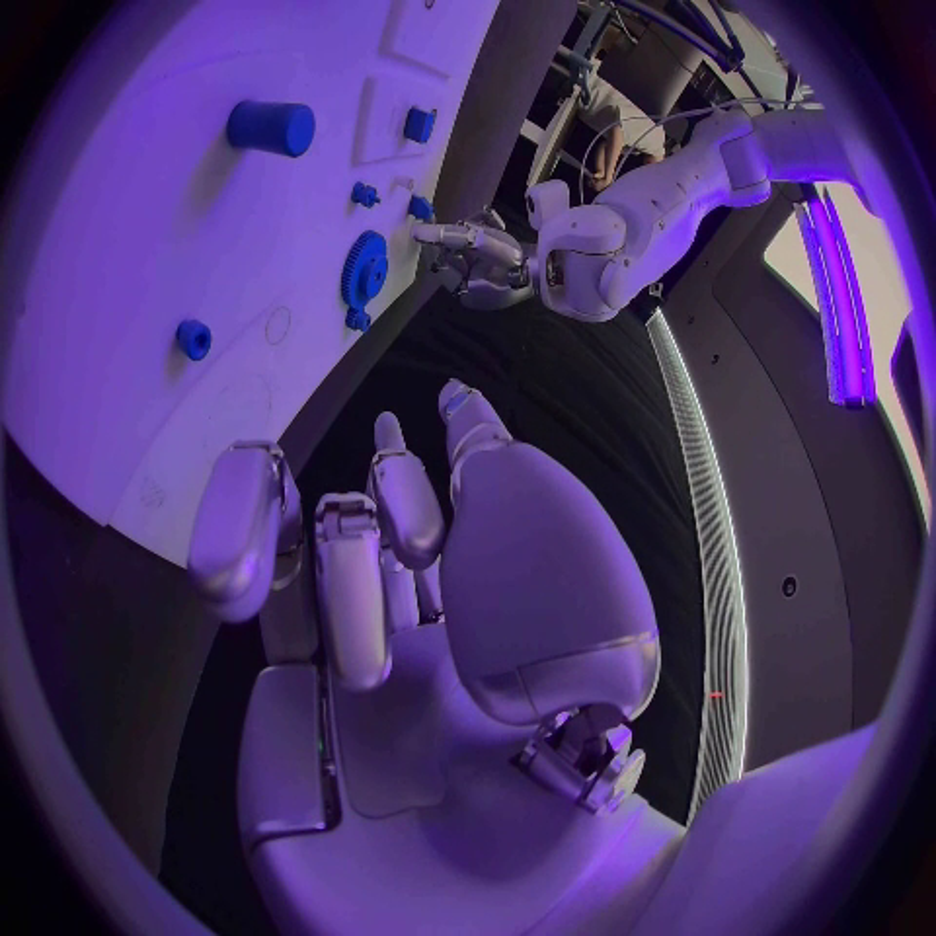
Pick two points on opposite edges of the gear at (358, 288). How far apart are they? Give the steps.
Real span ≈ 7.7 cm
Opposite edges: (347, 325), (377, 233)
Span in the image = √((377 − 347)² + (325 − 233)²) = 97 px
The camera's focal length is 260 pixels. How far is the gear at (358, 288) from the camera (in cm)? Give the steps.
Distance = focal length × real span / span in the image = 260 × 7.7 / 97 = 20.6 cm
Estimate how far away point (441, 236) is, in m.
0.256
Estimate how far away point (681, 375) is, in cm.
160.9
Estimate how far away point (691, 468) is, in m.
1.254
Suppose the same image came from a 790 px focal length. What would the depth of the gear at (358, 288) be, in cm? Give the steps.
Distance = focal length × real span / span in the image = 790 × 7.7 / 97 = 62.7 cm
